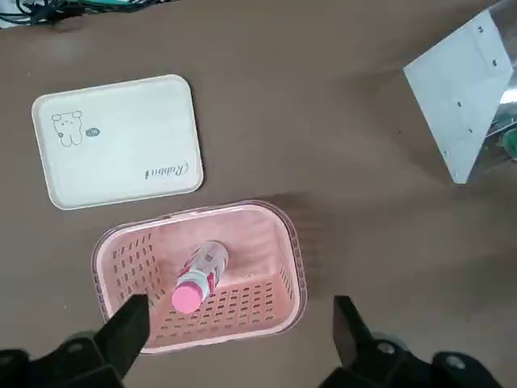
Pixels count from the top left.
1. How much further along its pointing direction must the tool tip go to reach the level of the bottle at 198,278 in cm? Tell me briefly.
Estimated 27.5 cm.
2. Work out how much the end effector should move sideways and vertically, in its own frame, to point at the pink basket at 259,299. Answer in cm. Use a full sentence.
It's 0.2 cm to the right and 17.3 cm down in the gripper's frame.
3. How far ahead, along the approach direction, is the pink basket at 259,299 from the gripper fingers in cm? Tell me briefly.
Around 37.0 cm to go.
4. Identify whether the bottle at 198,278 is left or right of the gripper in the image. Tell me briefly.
left
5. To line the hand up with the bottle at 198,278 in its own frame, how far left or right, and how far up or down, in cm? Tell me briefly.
You'd move 8.4 cm to the left and 9.8 cm down.
